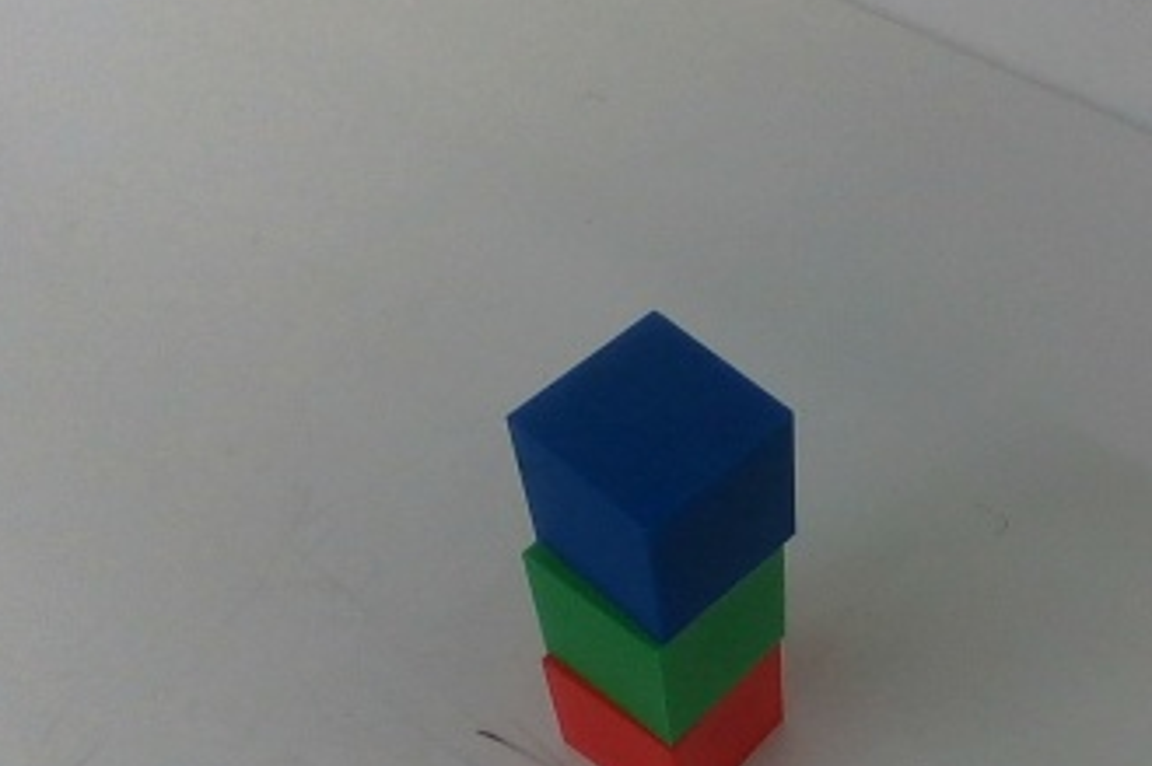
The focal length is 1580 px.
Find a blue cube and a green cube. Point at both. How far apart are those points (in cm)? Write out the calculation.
Blue cube: at (649, 435), depth ≈ 37.8 cm
Green cube: at (663, 680), depth ≈ 41.6 cm
Difference in the image plane ≈ 6.1 cm
Depth difference = 41.6 − 37.8 = 3.8 cm
Straight-line distance = √(difference in the image plane² + depth difference²) = √(6.1² + 3.8²) = 7.2 cm
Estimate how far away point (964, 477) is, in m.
0.568
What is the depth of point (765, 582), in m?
0.432
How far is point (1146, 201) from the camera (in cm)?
64.4
